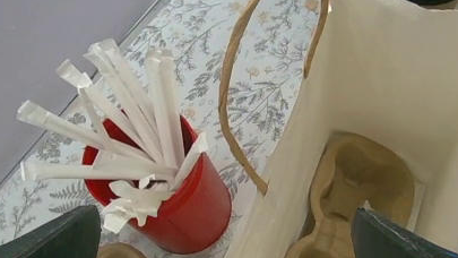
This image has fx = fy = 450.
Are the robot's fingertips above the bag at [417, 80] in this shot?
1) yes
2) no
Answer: 2)
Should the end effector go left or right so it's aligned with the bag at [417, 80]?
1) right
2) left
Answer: 1)
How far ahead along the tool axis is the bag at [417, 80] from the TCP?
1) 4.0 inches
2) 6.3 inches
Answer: 2)
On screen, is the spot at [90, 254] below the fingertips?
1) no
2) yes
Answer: 2)
